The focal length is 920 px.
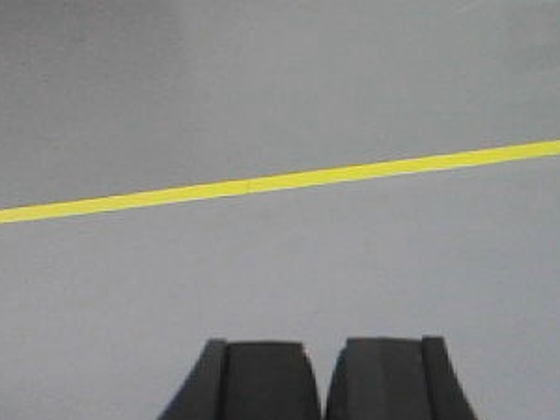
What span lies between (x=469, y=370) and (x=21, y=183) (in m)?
1.114

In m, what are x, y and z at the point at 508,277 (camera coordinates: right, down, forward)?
(0.374, 0.110, 1.504)

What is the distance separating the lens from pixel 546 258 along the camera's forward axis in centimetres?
153.1

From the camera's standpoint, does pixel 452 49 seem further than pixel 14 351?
Yes

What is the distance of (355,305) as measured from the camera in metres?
1.506

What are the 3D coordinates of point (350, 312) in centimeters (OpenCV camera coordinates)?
(11.3, 16.5, 149.5)

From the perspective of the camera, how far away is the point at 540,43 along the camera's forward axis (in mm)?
2217

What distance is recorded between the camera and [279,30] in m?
2.520

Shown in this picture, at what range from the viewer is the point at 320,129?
79.74 inches

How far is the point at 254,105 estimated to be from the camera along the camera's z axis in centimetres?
216.9

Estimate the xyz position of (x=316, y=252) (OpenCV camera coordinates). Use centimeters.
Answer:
(6.4, 7.6, 164.3)

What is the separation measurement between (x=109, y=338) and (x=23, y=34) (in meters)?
1.518

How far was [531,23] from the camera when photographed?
7.604 ft

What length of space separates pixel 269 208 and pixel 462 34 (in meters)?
0.847

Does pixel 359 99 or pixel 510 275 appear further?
pixel 359 99

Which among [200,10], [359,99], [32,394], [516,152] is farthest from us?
[200,10]

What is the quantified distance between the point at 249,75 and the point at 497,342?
1.137 metres

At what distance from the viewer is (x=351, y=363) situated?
13.1cm

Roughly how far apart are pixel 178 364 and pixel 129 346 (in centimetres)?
11.2

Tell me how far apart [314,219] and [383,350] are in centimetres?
160.3

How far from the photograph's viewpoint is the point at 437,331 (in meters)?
1.388

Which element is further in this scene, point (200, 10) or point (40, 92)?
point (200, 10)

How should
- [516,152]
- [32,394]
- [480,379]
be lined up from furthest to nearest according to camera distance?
[516,152] → [32,394] → [480,379]
